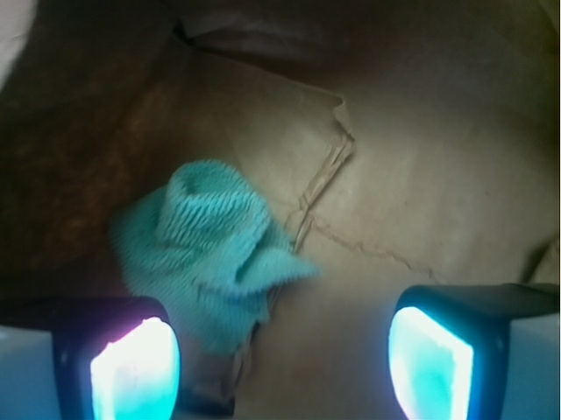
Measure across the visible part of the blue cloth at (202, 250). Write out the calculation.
True size ≈ 7.8 cm
Opposite edges: (149, 193), (266, 319)
Size in the image = √((266 − 149)² + (319 − 193)²) = 172 px
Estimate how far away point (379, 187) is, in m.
0.133
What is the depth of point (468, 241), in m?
0.126
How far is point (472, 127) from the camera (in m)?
0.125
